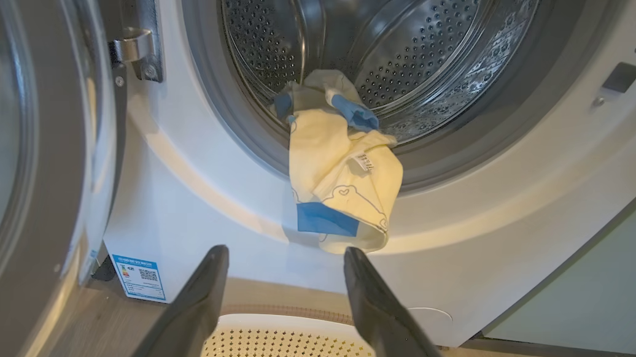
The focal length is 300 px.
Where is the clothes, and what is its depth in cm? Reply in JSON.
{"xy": [337, 174], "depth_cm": 29.0}
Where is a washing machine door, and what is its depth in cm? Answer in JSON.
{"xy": [53, 181], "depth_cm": 16.2}
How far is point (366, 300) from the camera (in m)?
0.084
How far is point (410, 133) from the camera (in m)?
0.372
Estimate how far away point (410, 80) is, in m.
0.554
